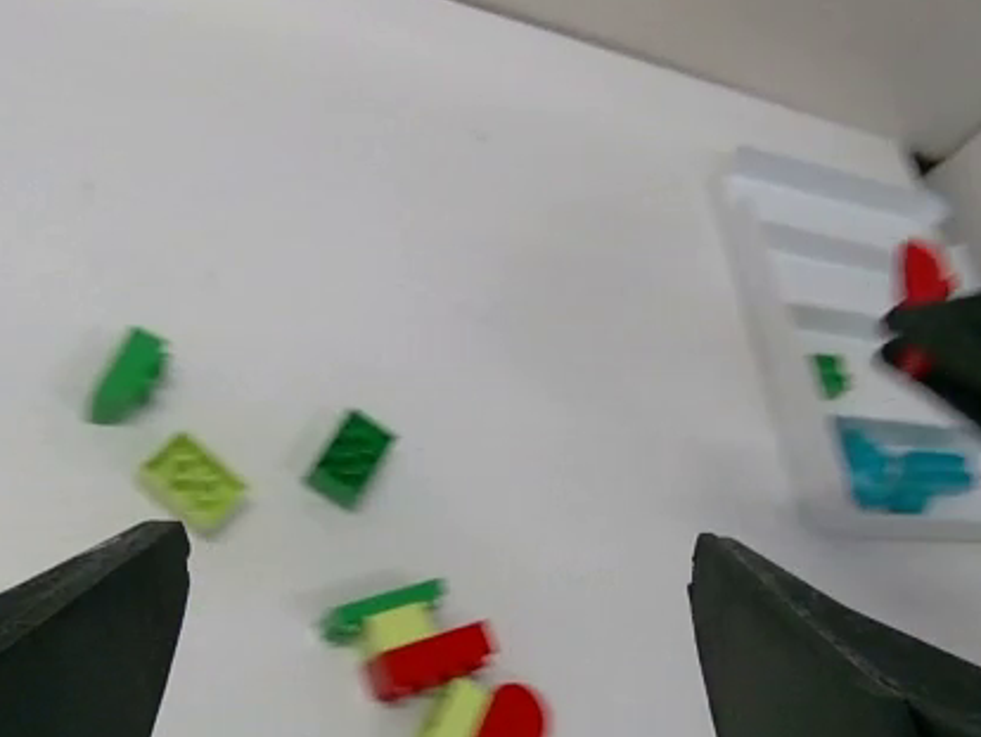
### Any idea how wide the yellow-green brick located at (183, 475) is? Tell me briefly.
Close to 4.8 cm.

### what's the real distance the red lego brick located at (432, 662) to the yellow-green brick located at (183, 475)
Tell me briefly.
roughly 16.1 cm

